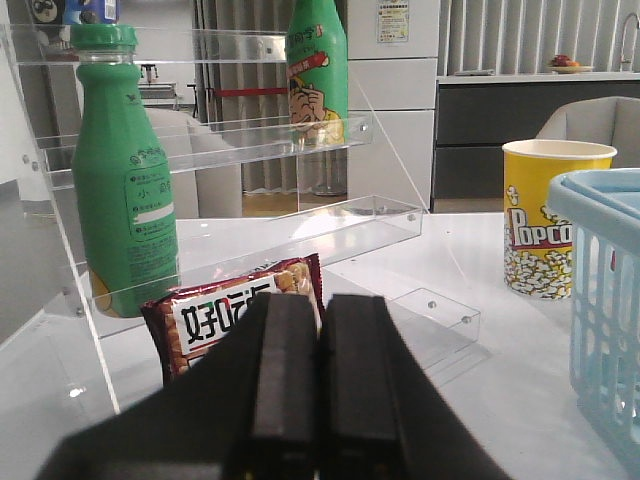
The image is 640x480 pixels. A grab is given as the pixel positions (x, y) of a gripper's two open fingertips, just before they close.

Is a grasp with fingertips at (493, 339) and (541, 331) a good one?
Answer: No

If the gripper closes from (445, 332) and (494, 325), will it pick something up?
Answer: Yes

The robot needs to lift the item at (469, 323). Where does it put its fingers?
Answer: [[455, 330], [483, 326]]

